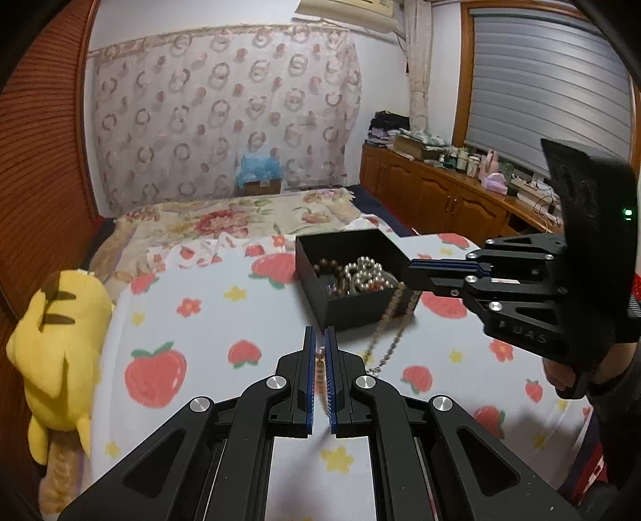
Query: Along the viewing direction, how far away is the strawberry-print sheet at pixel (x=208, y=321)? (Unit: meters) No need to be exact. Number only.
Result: 0.27
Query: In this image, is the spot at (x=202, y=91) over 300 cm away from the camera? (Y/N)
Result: N
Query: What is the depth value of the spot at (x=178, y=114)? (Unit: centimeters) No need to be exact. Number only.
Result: 138
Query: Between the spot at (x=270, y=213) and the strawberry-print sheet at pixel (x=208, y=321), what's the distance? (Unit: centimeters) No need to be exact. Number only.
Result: 99
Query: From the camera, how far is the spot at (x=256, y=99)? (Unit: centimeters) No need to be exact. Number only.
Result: 157
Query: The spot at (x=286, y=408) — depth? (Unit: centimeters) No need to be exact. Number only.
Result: 7
